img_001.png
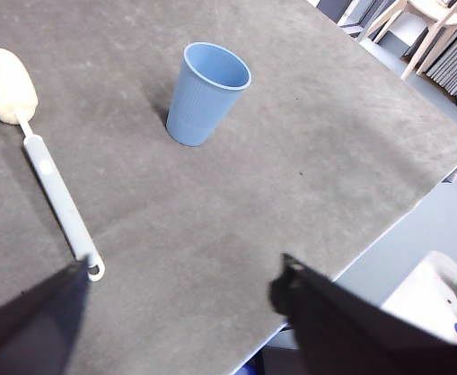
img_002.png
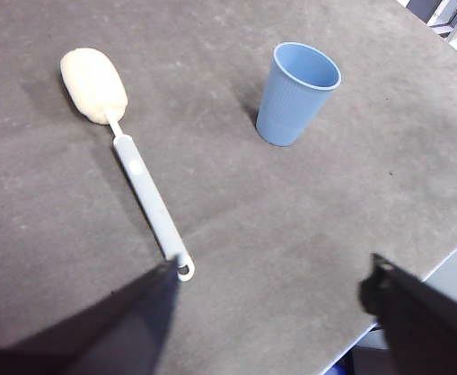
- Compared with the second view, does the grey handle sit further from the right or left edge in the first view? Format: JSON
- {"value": "right"}
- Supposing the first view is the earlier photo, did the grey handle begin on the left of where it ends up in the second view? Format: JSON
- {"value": "yes"}
